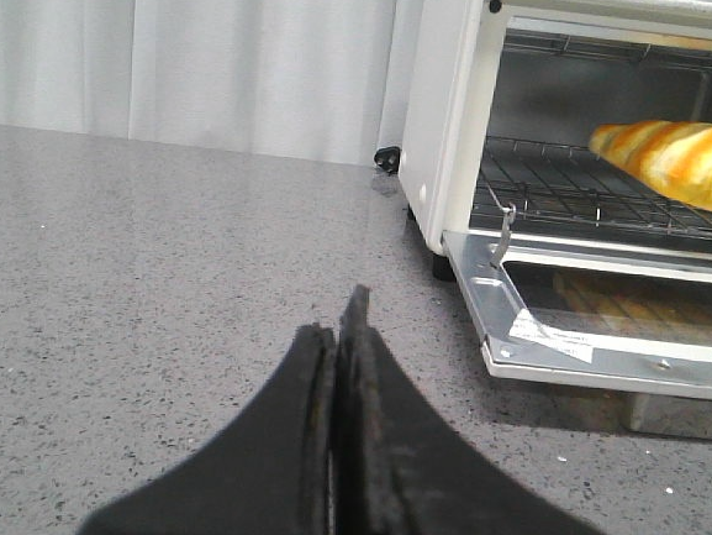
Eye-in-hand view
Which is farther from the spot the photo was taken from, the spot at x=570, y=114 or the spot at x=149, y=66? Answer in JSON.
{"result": "spot at x=149, y=66"}
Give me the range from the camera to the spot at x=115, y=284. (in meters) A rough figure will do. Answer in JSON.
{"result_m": 0.37}
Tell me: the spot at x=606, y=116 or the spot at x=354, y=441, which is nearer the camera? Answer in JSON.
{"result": "spot at x=354, y=441"}
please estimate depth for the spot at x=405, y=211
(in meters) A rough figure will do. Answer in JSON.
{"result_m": 0.60}
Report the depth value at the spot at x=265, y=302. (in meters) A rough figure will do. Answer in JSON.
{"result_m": 0.37}
